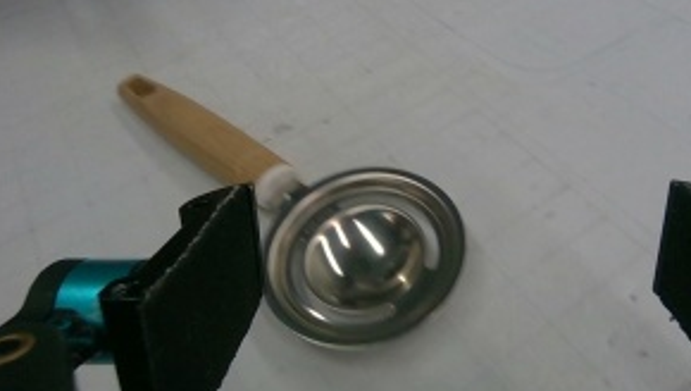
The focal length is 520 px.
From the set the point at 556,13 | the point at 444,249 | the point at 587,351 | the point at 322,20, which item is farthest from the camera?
the point at 322,20

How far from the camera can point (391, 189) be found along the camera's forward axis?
198 millimetres

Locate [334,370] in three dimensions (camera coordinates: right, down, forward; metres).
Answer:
(-0.003, 0.056, 0.169)

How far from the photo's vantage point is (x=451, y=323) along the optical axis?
172 mm

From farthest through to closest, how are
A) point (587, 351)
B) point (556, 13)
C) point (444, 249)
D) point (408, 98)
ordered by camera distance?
1. point (556, 13)
2. point (408, 98)
3. point (444, 249)
4. point (587, 351)

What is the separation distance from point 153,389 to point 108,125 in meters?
0.229

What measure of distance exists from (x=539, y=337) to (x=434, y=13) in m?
0.200

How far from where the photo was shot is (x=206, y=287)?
8.1 centimetres

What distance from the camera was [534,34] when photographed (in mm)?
266

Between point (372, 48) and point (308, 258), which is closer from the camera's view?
point (308, 258)

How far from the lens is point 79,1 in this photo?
14.23 inches

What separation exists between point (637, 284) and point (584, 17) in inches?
6.59

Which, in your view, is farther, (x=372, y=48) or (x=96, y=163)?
(x=372, y=48)

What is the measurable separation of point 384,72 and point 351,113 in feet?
0.109

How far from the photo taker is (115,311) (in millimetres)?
67

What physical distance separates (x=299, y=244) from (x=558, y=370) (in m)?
0.097

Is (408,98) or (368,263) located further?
(408,98)

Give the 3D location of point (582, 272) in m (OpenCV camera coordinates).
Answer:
(0.084, 0.027, 0.175)

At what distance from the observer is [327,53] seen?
283mm

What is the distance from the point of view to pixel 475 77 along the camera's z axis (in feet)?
0.826

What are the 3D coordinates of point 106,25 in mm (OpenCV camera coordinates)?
(-146, -105, 335)

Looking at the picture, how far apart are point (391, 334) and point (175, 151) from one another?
0.142m

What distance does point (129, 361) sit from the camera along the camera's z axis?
0.222ft
